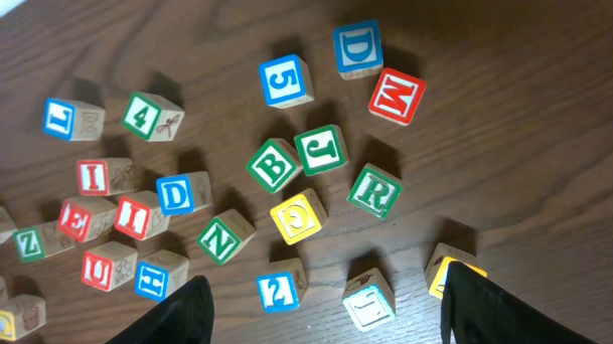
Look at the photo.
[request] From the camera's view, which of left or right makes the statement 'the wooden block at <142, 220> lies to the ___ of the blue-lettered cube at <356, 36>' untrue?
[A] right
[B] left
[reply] A
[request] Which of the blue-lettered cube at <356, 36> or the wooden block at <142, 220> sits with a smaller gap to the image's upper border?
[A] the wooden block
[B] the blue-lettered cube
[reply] B
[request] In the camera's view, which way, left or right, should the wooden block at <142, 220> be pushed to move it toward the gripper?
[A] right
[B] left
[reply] A
